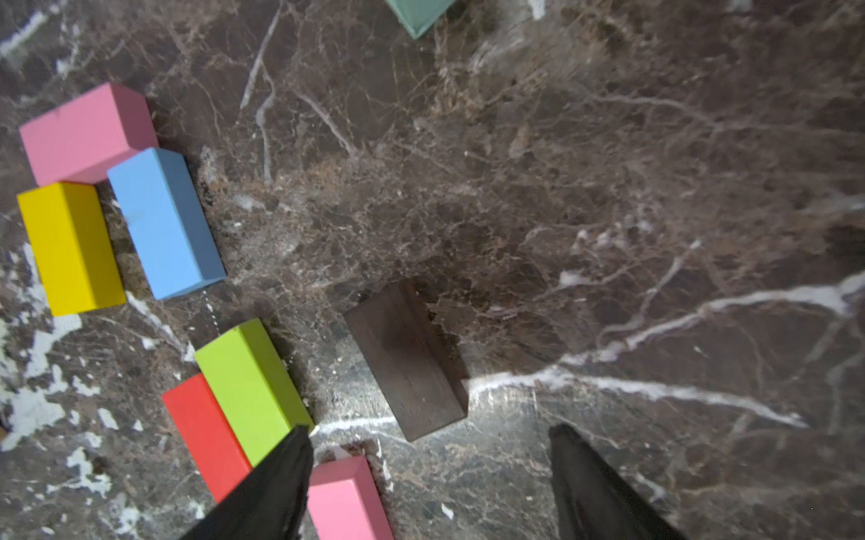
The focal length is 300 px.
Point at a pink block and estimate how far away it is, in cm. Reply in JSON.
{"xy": [97, 130], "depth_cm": 13.9}
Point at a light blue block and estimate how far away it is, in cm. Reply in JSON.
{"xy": [151, 182], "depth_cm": 13.6}
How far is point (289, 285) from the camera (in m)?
0.148
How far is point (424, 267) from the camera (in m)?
0.135
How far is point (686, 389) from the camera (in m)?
0.122
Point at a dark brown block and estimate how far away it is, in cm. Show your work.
Pixel: (403, 349)
Edges: (375, 377), (443, 342)
Size in the image = √((443 - 375)² + (377 - 342)²) = 76 px
Actual size ≈ 3.2 cm
Depth = focal length · actual size / size in the image = 300 · 3.2 / 76 = 12.6 cm
